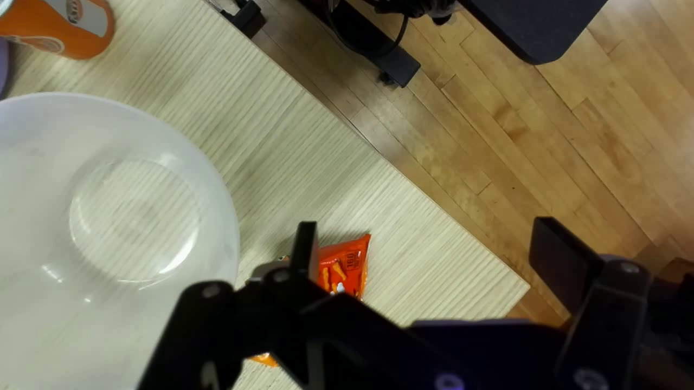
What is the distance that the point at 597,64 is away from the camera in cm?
109.9

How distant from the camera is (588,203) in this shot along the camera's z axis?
115.6 centimetres

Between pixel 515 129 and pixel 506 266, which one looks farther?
pixel 515 129

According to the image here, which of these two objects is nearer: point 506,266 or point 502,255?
point 506,266

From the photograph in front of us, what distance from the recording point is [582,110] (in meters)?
1.115

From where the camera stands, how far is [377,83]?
105.1 centimetres

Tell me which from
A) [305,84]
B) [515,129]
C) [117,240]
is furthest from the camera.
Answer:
[515,129]

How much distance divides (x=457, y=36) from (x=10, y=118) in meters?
1.018

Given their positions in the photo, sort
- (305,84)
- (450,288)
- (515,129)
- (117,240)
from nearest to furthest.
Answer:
(117,240) → (450,288) → (305,84) → (515,129)

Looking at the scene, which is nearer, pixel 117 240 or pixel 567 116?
pixel 117 240

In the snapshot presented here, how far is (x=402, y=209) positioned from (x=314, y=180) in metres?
0.083

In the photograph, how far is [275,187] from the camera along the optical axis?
0.343 m

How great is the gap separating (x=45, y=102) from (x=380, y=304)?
29.5 cm

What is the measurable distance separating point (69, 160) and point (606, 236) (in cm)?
131.6

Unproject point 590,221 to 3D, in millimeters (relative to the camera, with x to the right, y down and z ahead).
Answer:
(704, 92, 1164)

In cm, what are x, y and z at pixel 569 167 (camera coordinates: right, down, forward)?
(62.6, -6.6, 113.5)

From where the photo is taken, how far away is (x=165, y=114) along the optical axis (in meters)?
0.325

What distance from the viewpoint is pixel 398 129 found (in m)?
1.074

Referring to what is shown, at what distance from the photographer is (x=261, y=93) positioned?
0.330 metres

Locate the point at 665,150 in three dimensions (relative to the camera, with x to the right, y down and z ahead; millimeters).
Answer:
(914, -115, 1149)

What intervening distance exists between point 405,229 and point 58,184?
0.289m

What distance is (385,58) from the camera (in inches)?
37.98

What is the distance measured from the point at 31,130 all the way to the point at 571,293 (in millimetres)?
320
